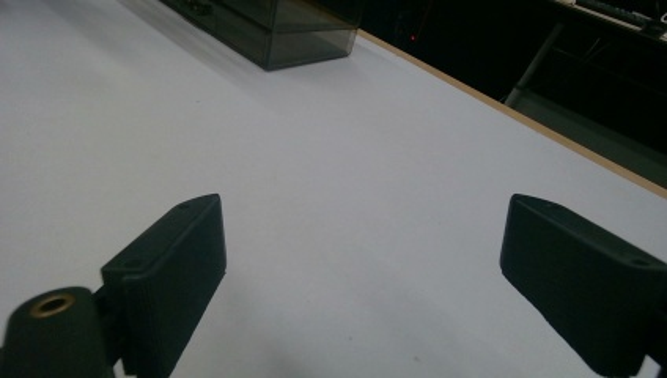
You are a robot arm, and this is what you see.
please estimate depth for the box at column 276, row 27 0.297 m
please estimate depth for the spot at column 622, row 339 0.065 m
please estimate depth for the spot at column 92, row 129 0.199 m
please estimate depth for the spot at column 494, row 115 0.390 m
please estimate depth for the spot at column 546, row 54 1.421 m
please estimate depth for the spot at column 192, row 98 0.253 m
